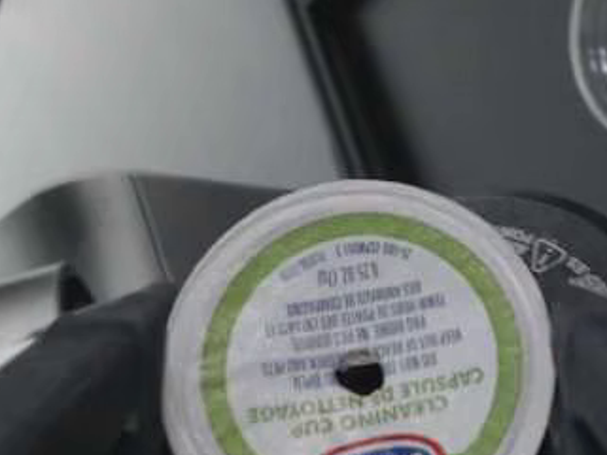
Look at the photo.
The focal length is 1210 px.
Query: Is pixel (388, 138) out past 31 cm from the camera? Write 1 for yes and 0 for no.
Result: 1
